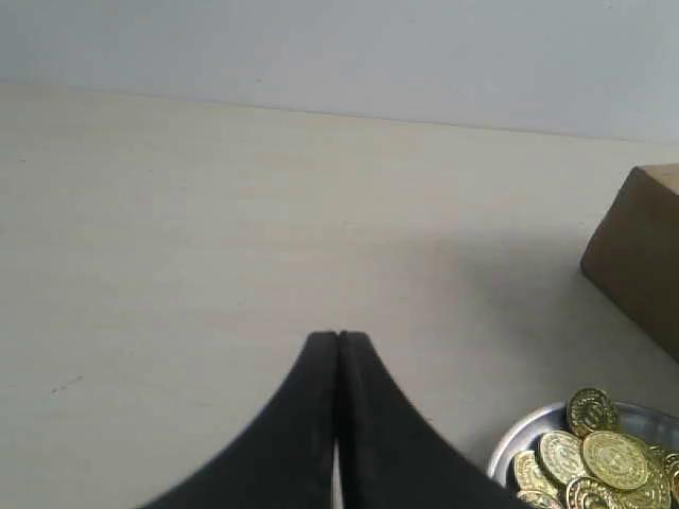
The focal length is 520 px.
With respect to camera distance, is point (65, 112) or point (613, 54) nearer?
point (65, 112)

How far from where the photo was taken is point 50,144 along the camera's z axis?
1.726 feet

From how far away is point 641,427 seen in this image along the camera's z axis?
1.058 feet

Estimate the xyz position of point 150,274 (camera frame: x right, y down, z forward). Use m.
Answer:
(-0.139, 0.032, 0.390)

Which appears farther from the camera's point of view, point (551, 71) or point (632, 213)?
point (551, 71)

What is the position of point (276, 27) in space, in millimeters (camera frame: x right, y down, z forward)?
(-70, -234, 601)

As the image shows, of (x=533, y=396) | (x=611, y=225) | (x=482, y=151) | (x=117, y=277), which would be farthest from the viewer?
(x=482, y=151)

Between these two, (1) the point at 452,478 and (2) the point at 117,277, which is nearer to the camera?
(1) the point at 452,478

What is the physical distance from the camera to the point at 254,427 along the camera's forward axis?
0.254 ft

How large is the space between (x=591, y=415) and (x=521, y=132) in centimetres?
46.8

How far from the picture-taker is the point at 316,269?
1.367 ft

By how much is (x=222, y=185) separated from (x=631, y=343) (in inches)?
14.63

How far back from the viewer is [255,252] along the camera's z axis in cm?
42.4

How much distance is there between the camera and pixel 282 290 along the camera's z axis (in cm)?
39.3

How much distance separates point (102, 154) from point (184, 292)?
224mm

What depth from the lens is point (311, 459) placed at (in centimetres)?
6.9

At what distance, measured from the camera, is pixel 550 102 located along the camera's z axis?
0.681 metres

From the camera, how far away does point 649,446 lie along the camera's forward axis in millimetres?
313

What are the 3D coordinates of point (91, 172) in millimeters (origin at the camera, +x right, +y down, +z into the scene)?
(-230, -55, 493)

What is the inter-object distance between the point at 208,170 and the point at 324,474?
18.98 inches

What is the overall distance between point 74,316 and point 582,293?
387mm

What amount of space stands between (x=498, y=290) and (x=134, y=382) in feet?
0.916

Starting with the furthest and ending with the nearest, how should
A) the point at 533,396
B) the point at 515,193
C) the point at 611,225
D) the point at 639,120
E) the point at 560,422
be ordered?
the point at 639,120
the point at 515,193
the point at 611,225
the point at 533,396
the point at 560,422
